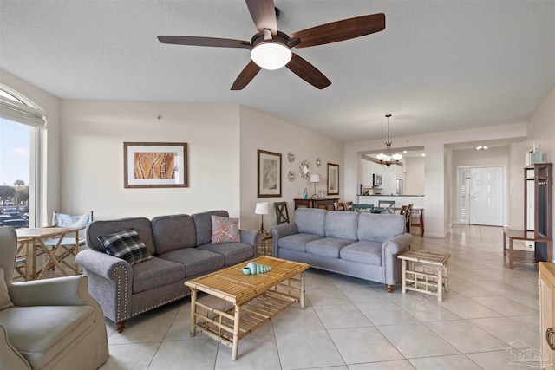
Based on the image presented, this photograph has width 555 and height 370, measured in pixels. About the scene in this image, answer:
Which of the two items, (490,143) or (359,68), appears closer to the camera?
(359,68)

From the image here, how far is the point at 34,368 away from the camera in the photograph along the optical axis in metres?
1.29

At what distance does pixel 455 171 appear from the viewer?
28.2ft

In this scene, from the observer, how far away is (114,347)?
6.56 ft

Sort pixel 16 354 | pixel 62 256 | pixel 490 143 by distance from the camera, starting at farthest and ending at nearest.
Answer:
pixel 490 143 > pixel 62 256 > pixel 16 354

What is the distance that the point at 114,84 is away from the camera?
3.40 metres

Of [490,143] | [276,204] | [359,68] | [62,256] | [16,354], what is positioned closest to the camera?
[16,354]

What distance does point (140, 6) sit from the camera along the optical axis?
1939 mm

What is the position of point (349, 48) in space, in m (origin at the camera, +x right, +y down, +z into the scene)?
(0.71, -1.36, 2.53)

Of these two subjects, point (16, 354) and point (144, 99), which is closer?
point (16, 354)

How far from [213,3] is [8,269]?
2411mm

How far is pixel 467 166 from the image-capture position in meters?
8.41

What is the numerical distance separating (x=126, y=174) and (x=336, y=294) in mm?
3627

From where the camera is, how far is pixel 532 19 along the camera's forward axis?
6.81 ft

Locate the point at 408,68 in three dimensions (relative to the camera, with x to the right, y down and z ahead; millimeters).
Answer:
(1504, -1349, 2914)

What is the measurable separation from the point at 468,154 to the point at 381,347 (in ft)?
28.7

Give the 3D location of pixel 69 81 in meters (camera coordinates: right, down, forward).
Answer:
(-2.70, -1.35, 3.29)

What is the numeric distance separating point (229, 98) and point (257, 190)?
67.0 inches

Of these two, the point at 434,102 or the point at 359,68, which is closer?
the point at 359,68

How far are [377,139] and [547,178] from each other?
390cm

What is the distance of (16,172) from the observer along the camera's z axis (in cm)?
343

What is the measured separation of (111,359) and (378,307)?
7.99 ft

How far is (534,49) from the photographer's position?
2.54 metres
